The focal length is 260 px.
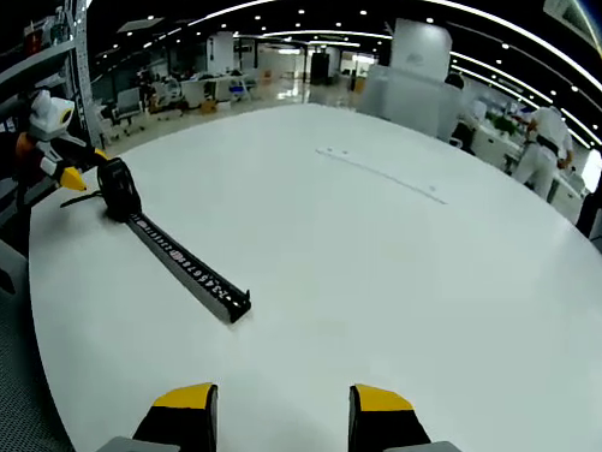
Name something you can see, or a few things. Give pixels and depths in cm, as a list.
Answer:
- blade [191, 273]: 23.1 cm

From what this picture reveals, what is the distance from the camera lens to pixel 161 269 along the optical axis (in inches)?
9.29

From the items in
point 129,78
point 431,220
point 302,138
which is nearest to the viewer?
point 431,220

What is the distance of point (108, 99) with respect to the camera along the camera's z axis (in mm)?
3522

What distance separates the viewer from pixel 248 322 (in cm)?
20.0

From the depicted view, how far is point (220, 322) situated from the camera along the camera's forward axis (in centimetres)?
19.7

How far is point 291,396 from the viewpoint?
154 millimetres

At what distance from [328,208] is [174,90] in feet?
15.807

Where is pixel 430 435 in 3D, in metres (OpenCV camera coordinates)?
(0.104, 0.153, 0.125)

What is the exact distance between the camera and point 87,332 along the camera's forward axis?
165 mm

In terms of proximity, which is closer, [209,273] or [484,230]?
[209,273]

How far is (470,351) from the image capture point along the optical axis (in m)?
0.183

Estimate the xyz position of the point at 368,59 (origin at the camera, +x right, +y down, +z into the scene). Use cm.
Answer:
(151.0, -371.0, 462.1)

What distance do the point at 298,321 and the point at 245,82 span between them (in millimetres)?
5213

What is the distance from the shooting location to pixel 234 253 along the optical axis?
0.861ft

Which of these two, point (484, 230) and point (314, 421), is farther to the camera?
point (484, 230)

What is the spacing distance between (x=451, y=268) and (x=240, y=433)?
0.280 meters

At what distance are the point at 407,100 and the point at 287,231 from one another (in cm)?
102.5
